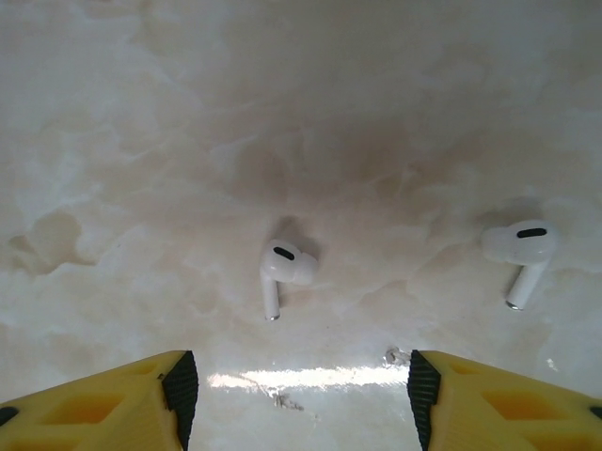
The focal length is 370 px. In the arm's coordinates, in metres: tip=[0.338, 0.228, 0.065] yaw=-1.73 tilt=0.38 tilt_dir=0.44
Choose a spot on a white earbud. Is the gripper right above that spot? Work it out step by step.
White earbud: pixel (285, 265)
Spot straight below the gripper: (332, 299)
Offset right in the picture ≈ -0.016 m
Offset up in the picture ≈ 0.016 m
Picture right, in the arm's axes = (cos(yaw), sin(yaw)) = (cos(-1.73), sin(-1.73)) = (-0.159, -0.987)
Picture up, in the arm's axes = (-sin(yaw), cos(yaw)) = (0.987, -0.159)
Move = offset right × picture right + offset up × picture up = -0.016 × (-0.159, -0.987) + 0.016 × (0.987, -0.159) = (0.018, 0.013) m
Target = tip + move = (0.338, 0.228) + (0.018, 0.013) = (0.356, 0.241) m
Distance to move = √(0.018² + 0.013²) = 0.022 m
Lined up (within 0.02 m)? 0.022 ≥ 0.02, so no
